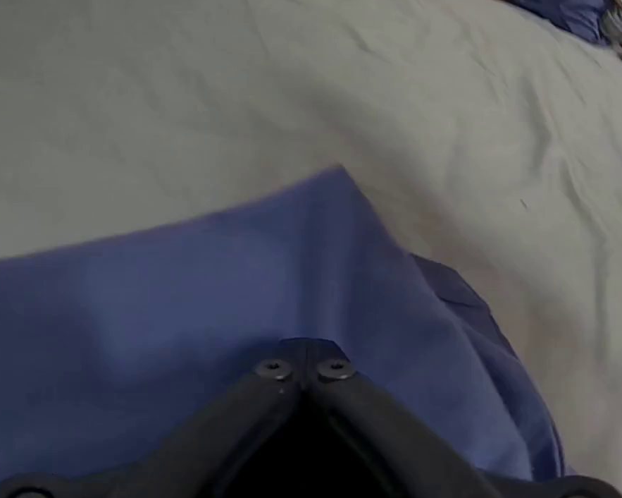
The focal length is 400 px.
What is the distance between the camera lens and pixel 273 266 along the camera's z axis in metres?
0.170

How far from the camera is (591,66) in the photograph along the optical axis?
42.6cm

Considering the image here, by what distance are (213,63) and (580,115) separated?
360 mm

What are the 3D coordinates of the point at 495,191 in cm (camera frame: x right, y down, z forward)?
(12.1, -3.4, 24.3)

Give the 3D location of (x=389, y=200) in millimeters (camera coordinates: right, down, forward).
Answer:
(45, -27, 226)

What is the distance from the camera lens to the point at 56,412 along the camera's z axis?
0.416 ft

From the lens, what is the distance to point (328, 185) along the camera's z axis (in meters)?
0.202

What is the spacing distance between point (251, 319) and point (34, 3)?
495mm

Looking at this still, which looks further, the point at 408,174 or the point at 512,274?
the point at 408,174

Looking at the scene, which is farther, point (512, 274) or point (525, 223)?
point (525, 223)

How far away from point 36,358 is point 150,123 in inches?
6.57

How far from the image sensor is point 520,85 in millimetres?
344

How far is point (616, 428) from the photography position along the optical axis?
0.506 ft

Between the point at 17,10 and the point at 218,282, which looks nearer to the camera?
the point at 218,282

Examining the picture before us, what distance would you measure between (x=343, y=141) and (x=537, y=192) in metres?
0.141

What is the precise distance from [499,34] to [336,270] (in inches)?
17.57

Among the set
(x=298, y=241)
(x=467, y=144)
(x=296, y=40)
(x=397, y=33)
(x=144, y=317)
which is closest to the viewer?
(x=144, y=317)

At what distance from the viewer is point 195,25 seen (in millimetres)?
335

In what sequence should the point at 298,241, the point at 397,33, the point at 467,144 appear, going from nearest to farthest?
the point at 298,241 → the point at 467,144 → the point at 397,33

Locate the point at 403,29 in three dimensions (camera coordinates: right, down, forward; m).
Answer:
(0.104, -0.236, 0.383)

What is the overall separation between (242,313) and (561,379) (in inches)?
6.17

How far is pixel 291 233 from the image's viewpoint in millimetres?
181

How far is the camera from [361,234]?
0.181 meters
